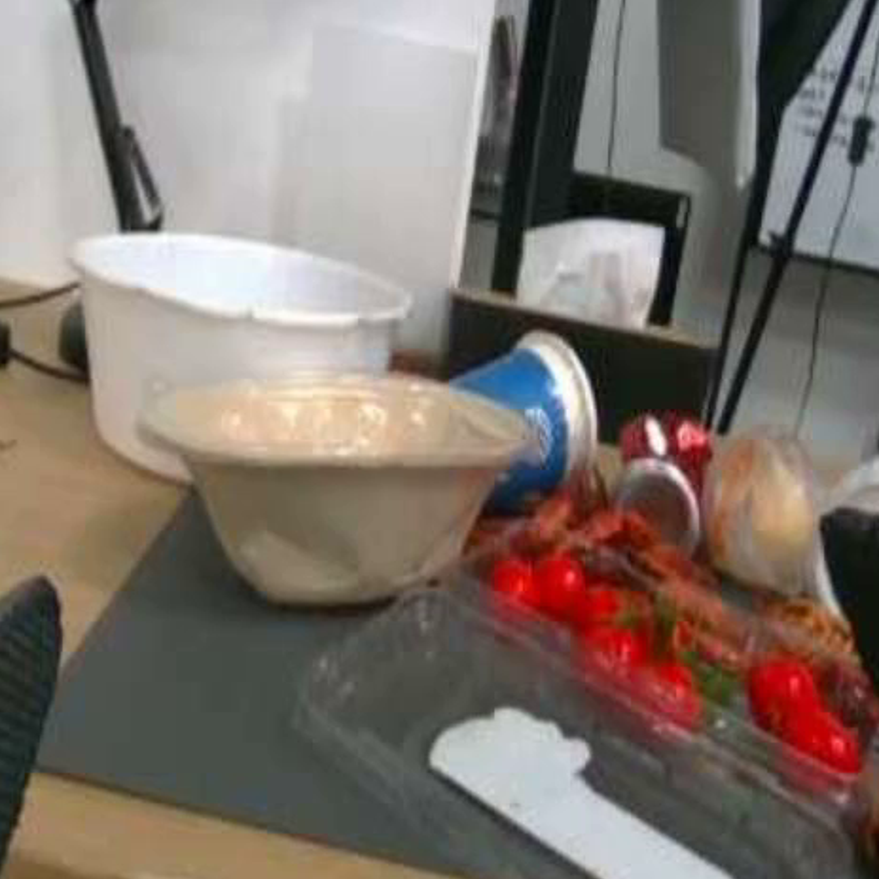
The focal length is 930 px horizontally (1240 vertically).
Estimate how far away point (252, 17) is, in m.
0.837
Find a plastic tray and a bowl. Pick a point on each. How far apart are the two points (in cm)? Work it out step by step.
Plastic tray: pixel (436, 662), depth ≈ 40.4 cm
Bowl: pixel (341, 482), depth ≈ 40.6 cm
Gap across the image ≈ 7.2 cm
Depth gap = 40.6 - 40.4 = 0.2 cm
Straight-line distance = √(gap across the image² + depth gap²) = √(7.2² + 0.2²) = 7.2 cm
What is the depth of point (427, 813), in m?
0.319
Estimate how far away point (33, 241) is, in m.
0.910
